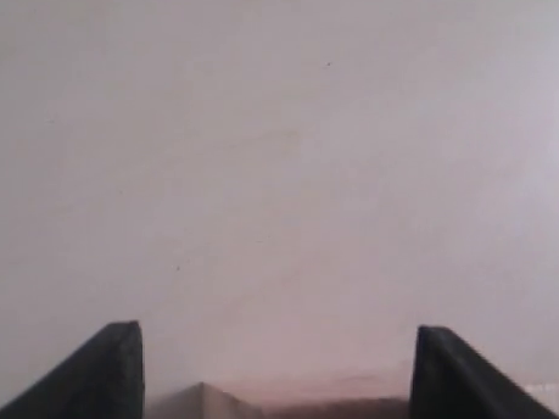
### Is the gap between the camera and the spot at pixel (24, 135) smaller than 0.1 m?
No.

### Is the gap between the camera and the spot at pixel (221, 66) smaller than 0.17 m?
No.

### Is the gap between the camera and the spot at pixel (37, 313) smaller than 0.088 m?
No.

